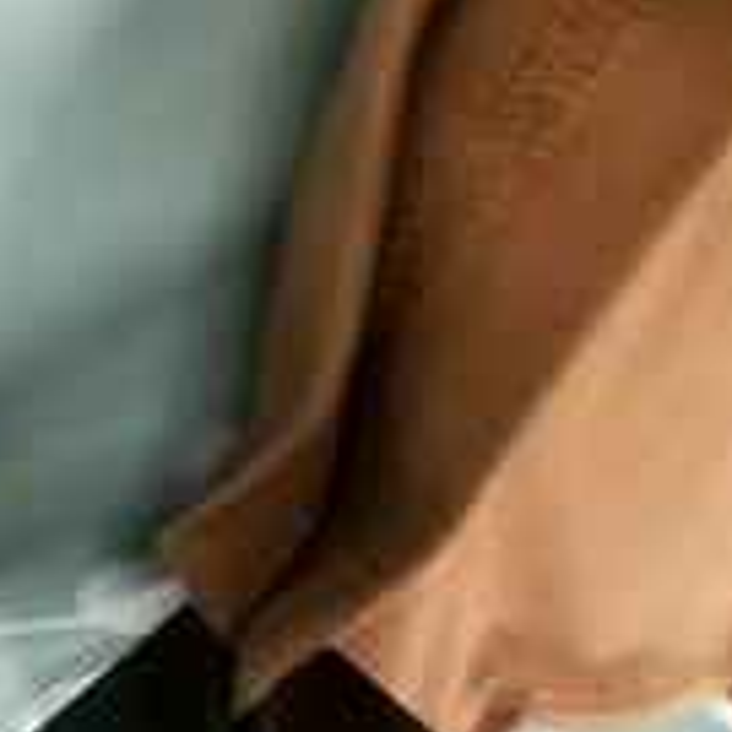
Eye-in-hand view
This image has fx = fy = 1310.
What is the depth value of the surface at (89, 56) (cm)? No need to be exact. 10 centimetres.
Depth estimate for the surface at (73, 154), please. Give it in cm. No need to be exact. 11 centimetres.
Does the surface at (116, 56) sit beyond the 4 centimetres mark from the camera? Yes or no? Yes.
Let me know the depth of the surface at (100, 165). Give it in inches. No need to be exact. 4 inches.
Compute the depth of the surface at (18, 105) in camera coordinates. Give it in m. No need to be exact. 0.10 metres.
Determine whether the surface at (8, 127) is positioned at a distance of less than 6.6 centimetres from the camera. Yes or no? No.
